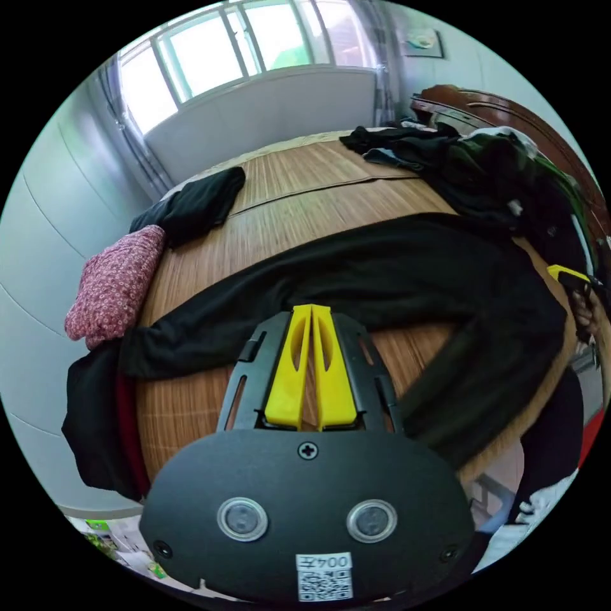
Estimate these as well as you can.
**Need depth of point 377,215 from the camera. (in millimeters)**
roughly 417 millimeters

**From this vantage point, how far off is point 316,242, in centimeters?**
roughly 37.7 centimeters

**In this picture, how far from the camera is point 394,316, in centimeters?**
roughly 27.5 centimeters

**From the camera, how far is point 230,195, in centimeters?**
roughly 55.2 centimeters

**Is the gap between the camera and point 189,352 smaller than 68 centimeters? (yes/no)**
yes

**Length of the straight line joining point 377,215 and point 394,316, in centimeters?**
roughly 30.2 centimeters

